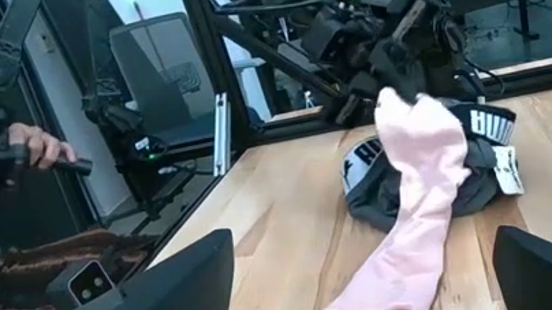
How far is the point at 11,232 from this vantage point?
2.228m

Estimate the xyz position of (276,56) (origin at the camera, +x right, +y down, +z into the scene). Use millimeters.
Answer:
(3, -171, 790)

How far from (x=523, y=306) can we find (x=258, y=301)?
1.094 feet

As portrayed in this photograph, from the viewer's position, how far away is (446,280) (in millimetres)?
340

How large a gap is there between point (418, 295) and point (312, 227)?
176 mm

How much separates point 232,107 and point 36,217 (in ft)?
5.683

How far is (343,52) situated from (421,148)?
154 millimetres

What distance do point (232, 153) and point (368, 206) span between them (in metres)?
0.431

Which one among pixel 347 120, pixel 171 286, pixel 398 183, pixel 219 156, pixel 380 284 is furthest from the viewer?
pixel 219 156

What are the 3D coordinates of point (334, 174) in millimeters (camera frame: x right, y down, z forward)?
(81, 27, 608)

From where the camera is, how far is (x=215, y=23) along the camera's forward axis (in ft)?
2.582

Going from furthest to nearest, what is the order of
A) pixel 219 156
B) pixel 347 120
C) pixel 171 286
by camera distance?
pixel 219 156, pixel 347 120, pixel 171 286

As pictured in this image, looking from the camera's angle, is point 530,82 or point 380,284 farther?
point 530,82

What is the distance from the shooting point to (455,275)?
0.341 meters

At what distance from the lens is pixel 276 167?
2.304 feet

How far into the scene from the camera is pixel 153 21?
2768 millimetres

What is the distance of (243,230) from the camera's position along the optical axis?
0.538m

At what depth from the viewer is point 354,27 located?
47.3 centimetres

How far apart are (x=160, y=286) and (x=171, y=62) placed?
2890 mm

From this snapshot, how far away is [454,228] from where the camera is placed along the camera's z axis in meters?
0.399

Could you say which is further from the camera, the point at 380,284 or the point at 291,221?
the point at 291,221

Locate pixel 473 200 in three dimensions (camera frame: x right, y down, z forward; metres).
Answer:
(0.192, 0.044, 0.413)

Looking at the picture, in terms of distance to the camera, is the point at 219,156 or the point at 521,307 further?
the point at 219,156
